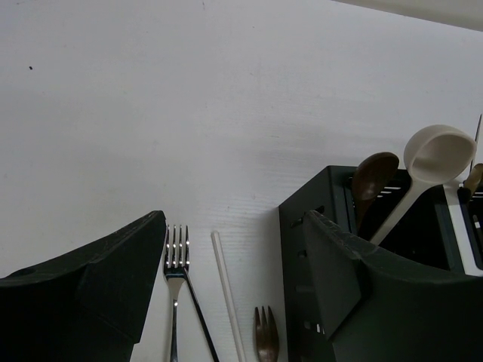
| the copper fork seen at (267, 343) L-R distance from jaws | 0.030 m right |
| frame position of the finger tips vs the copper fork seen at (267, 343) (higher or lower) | higher |
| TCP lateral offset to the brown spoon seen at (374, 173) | 0.102 m right |
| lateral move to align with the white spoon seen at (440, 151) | 0.155 m right |
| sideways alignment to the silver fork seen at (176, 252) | 0.064 m left |
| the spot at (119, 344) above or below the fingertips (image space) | below |
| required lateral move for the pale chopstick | left |
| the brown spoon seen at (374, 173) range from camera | 0.216 m |
